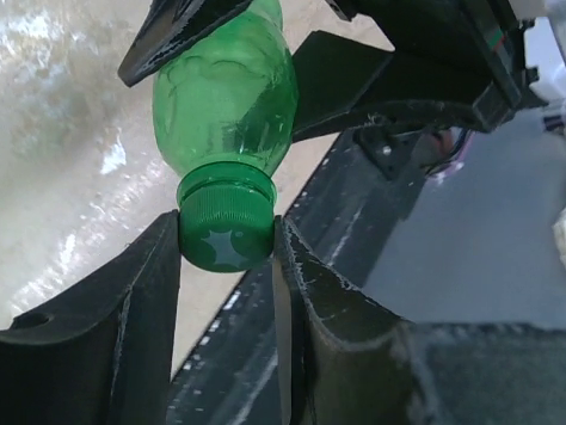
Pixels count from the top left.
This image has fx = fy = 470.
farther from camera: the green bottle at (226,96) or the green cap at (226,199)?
The green bottle, by depth.
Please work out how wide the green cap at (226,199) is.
Around 27 mm across.
